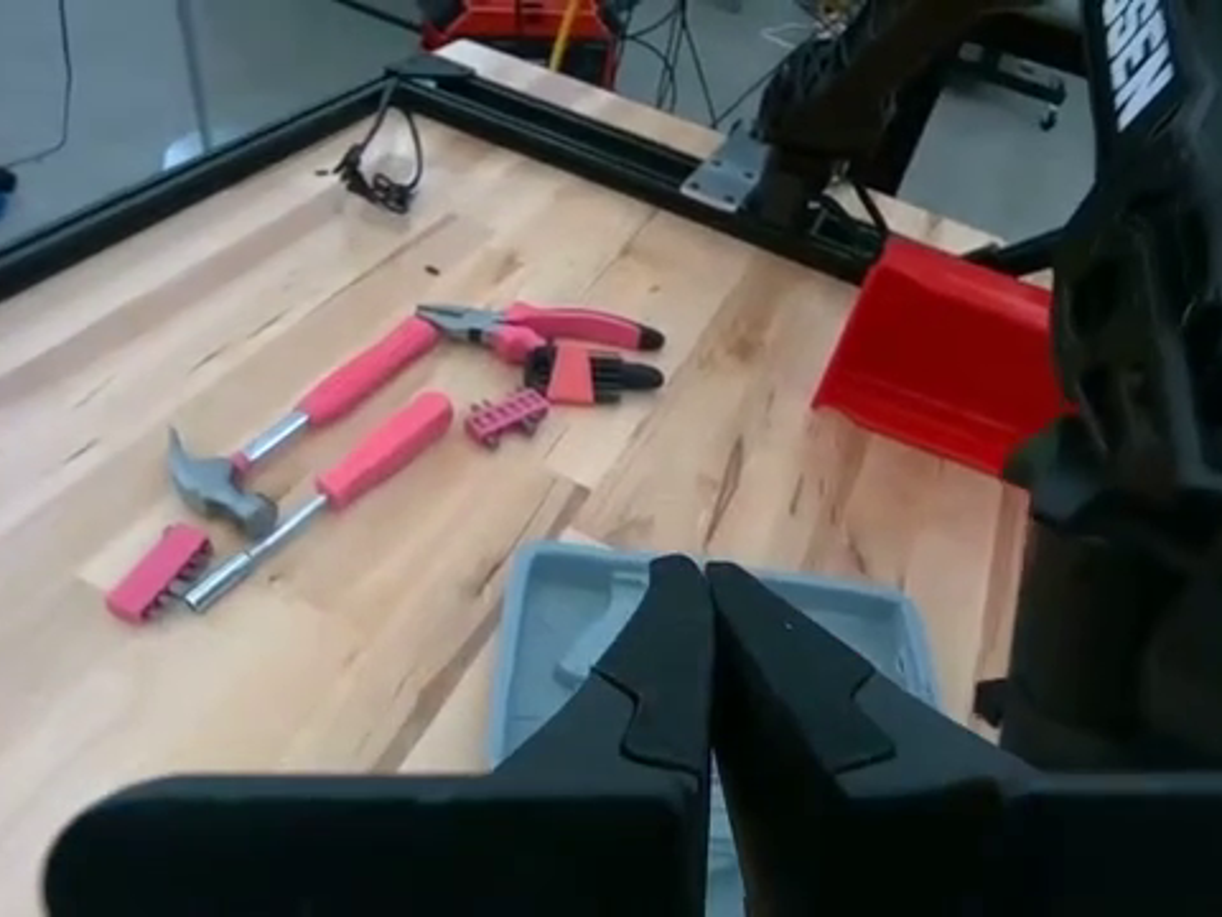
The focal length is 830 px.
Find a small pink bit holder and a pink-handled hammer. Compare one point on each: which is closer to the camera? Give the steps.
Small pink bit holder: at (159, 571), depth ≈ 37.0 cm
Pink-handled hammer: at (286, 426), depth ≈ 44.0 cm
Depths: 37.0 < 44.0
Closer: small pink bit holder
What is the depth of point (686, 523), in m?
0.459
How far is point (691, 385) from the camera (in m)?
0.544
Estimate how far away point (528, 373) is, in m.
0.508
